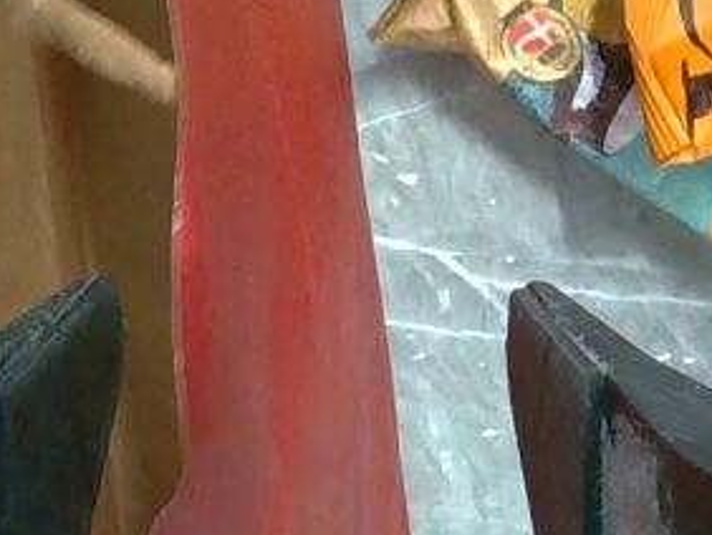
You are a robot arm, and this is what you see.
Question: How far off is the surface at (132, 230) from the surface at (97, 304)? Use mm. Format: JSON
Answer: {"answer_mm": 249}

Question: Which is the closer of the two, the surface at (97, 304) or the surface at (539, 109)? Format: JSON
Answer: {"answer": "surface at (97, 304)"}

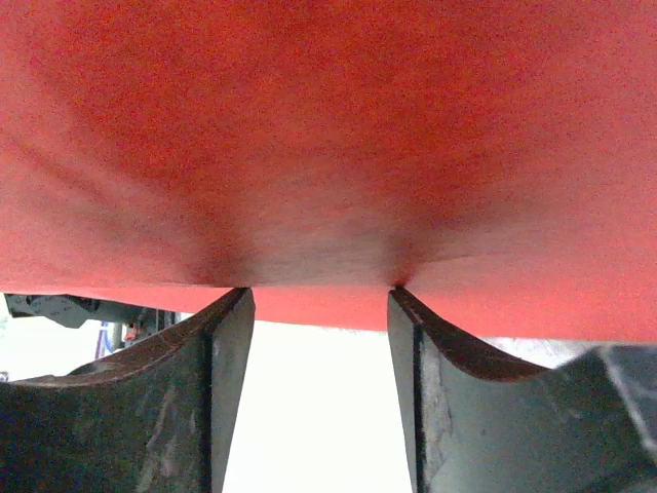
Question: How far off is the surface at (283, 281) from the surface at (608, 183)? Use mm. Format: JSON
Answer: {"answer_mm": 102}

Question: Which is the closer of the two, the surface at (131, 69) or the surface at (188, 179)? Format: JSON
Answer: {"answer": "surface at (131, 69)"}

